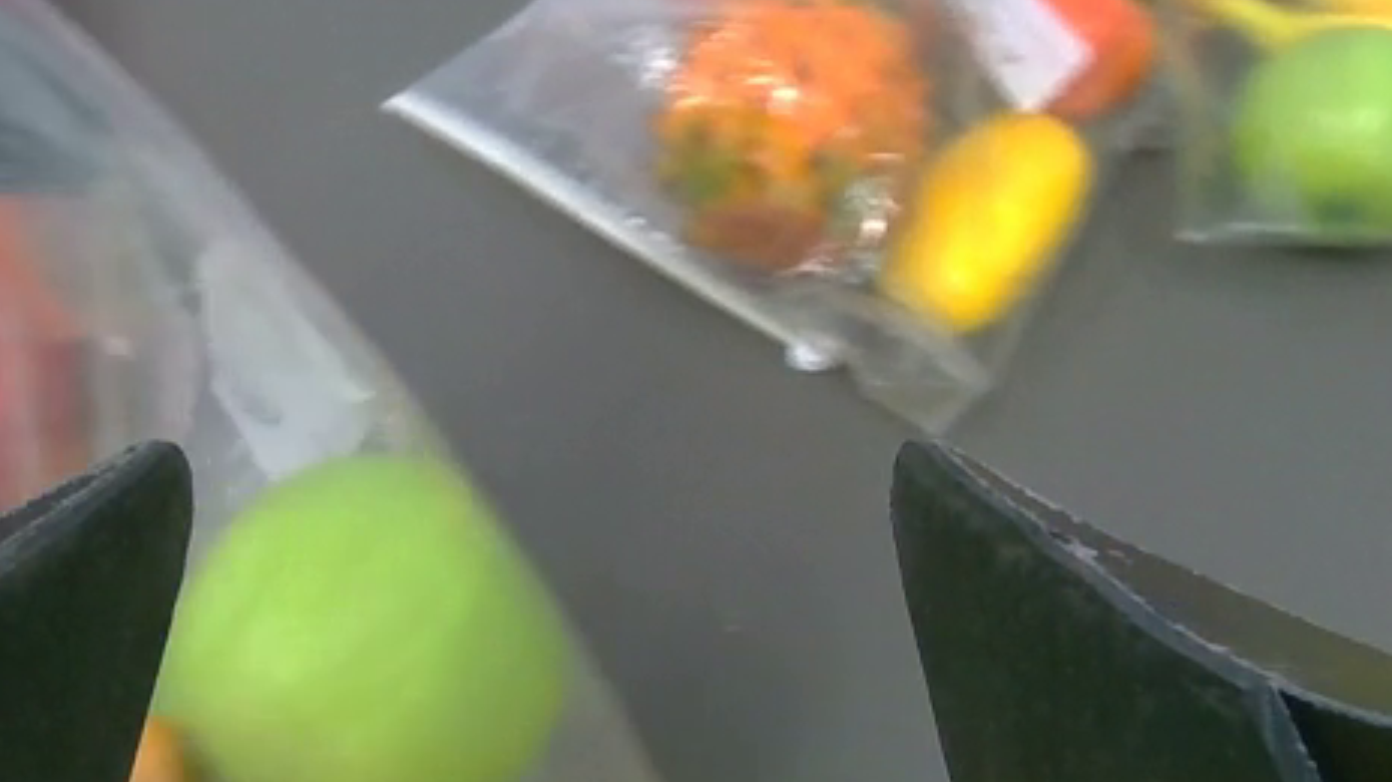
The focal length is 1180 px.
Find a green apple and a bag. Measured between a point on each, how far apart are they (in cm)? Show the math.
Green apple: at (1354, 127), depth ≈ 42.0 cm
Bag: at (840, 70), depth ≈ 40.3 cm
Offset across the image ≈ 19.1 cm
Depth offset = 42.0 - 40.3 = 1.7 cm
Straight-line distance = √(offset across the image² + depth offset²) = √(19.1² + 1.7²) = 19.2 cm
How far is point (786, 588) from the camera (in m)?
0.419
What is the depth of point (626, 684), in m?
0.407
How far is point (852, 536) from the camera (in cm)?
42.7
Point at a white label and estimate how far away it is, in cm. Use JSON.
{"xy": [1032, 52], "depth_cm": 44.0}
